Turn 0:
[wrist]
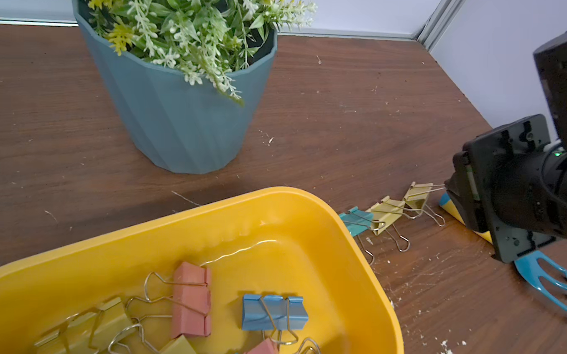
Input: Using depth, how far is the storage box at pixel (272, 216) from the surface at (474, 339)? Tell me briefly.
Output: approx 24.5 centimeters
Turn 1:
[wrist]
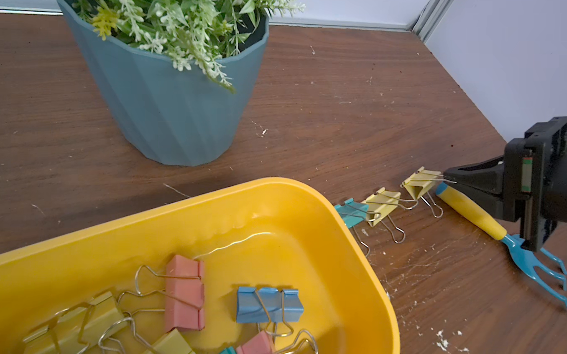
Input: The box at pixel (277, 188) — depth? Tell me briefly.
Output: Maybe 22.7 centimeters.
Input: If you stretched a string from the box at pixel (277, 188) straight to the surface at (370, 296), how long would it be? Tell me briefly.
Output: It comes to 10.5 centimeters.
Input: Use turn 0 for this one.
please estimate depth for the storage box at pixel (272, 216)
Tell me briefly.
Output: It's 24.7 centimeters away.
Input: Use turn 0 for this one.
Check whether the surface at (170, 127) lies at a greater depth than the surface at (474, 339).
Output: Nope
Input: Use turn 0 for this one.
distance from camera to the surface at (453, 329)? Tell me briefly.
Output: Around 26.5 centimeters.
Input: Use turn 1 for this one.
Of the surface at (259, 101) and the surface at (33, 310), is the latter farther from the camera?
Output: Nope
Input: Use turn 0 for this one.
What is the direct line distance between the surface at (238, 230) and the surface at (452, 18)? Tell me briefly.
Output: The distance is about 60.0 centimeters.
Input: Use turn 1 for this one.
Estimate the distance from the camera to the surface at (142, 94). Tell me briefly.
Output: It's about 20.2 centimeters away.
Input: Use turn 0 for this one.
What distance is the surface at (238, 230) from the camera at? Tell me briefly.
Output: The depth is 24.3 centimeters.
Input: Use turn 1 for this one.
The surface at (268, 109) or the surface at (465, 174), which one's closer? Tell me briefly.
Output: the surface at (465, 174)
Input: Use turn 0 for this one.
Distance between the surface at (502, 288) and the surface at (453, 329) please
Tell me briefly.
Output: Looks like 10.1 centimeters.
